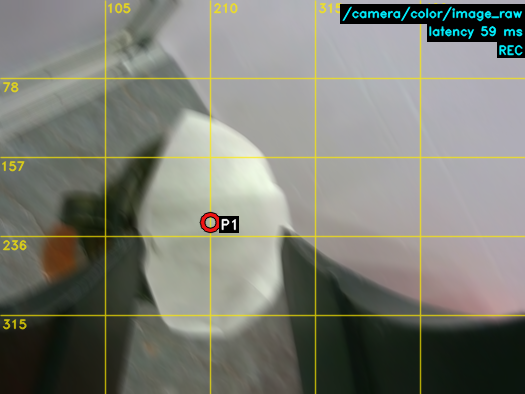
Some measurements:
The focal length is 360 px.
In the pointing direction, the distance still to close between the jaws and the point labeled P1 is 0.018 meters.
